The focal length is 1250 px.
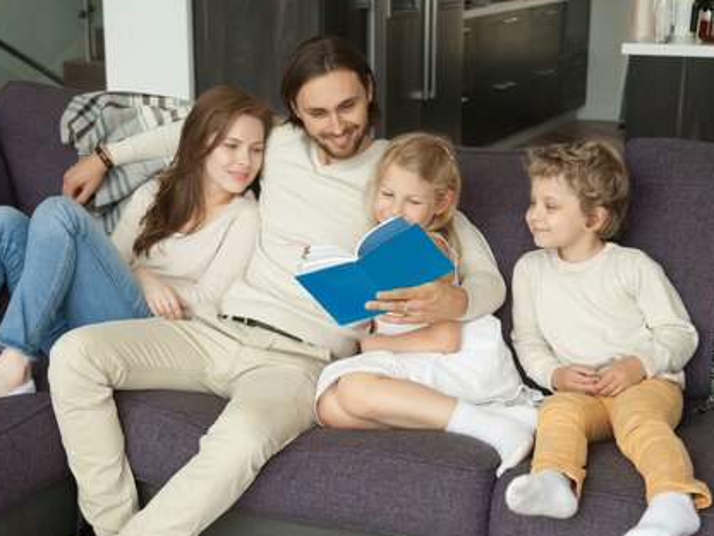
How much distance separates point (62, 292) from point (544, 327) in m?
0.95

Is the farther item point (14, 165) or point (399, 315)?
point (14, 165)

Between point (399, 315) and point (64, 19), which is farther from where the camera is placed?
point (64, 19)

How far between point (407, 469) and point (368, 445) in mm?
94

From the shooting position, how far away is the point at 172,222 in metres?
2.65

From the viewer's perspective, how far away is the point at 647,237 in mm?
2497

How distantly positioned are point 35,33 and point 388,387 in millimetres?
4234

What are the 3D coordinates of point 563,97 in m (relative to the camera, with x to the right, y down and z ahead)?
(1.37, -1.13, 8.31)

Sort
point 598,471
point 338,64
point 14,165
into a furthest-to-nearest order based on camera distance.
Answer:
1. point 14,165
2. point 338,64
3. point 598,471

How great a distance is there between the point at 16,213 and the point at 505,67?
506 centimetres

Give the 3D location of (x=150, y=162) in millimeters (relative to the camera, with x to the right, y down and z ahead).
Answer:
(-474, -242, 2857)

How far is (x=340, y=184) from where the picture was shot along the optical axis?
253cm

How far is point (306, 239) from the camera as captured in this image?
2.53 meters

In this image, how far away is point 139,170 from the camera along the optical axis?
286cm

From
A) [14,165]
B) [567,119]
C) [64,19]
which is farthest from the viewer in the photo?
[567,119]

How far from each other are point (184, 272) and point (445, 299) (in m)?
0.66

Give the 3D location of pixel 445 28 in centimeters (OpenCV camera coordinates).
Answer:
(44, -118, 622)

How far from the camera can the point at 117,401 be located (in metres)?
2.35

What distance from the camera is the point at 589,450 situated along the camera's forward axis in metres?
2.15

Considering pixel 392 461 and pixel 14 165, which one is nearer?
pixel 392 461

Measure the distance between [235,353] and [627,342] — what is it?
29.4 inches

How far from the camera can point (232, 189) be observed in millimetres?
2614

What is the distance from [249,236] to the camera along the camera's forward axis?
262cm
